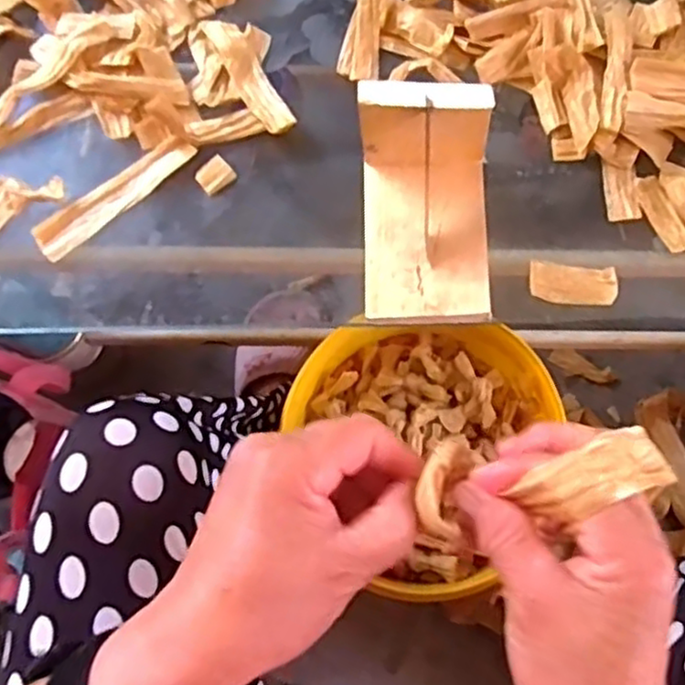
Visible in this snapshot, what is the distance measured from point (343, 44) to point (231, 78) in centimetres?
8.2

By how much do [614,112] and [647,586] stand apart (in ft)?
1.01

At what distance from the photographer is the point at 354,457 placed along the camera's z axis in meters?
0.29

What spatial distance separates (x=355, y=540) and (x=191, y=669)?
70mm

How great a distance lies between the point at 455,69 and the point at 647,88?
132 mm

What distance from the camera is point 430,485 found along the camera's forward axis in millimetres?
292

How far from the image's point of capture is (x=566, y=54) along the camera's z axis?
17.59 inches

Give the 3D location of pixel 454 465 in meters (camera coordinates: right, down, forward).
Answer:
(0.048, 0.051, 0.301)

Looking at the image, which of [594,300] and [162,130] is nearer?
[594,300]

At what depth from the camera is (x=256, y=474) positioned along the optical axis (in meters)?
0.28

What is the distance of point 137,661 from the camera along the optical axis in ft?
0.91

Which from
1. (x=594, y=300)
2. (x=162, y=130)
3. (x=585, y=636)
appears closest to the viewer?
(x=585, y=636)

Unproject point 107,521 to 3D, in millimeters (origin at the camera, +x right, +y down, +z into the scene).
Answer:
(-125, 95, 408)

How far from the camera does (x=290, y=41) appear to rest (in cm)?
50.0

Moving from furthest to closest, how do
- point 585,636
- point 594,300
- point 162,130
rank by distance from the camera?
point 162,130, point 594,300, point 585,636

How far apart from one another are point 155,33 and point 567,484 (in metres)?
0.41

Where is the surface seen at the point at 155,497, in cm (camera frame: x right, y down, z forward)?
(-10.3, 8.4, 41.7)

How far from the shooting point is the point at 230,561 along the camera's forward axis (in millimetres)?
274

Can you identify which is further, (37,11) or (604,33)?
(37,11)

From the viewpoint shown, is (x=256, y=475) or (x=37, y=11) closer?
(x=256, y=475)

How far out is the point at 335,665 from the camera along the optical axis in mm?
818

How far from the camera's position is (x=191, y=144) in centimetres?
47.4

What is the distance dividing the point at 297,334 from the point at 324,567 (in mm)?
531
